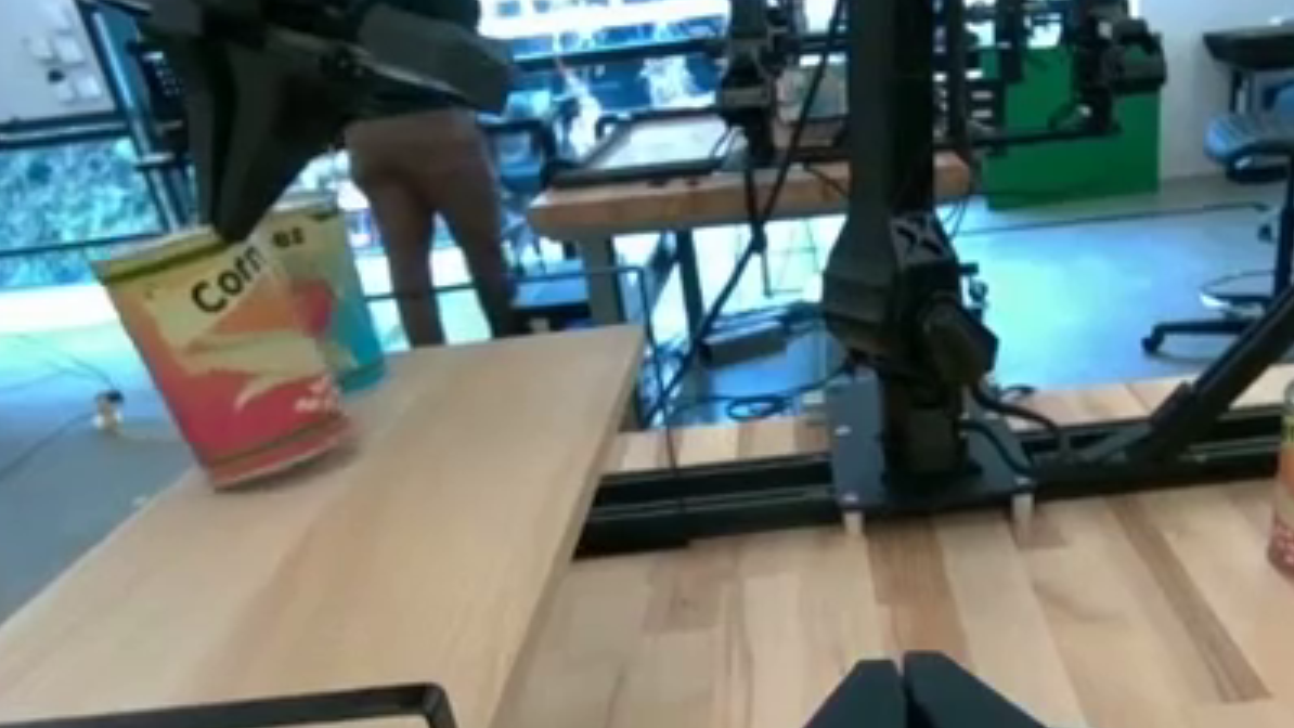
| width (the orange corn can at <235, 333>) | 6.2cm |
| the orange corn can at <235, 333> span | 10.2cm |
